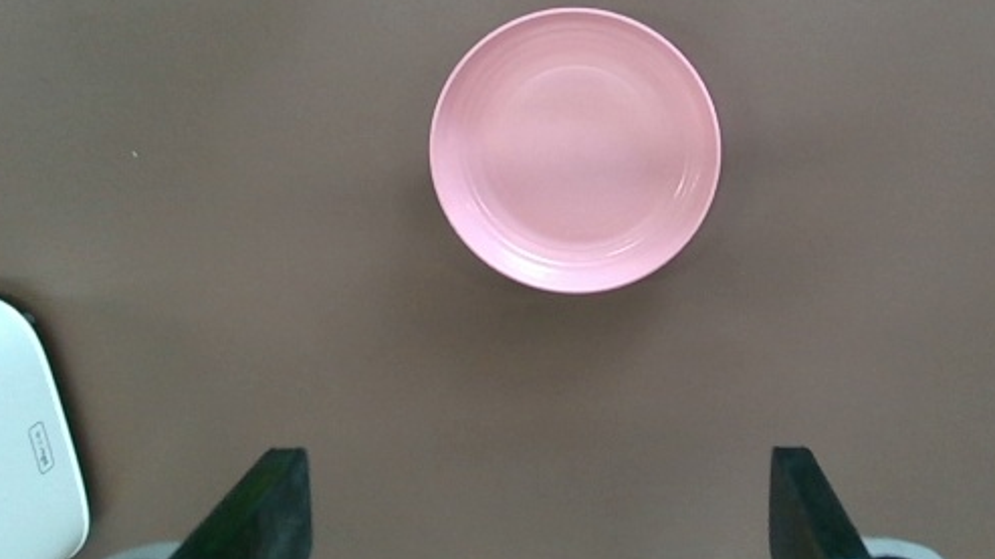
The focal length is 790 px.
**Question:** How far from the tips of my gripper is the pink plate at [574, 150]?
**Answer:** About 39.9 cm.

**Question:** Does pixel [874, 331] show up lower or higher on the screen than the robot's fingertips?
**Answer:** Higher.

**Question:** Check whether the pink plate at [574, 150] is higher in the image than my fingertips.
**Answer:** Yes.

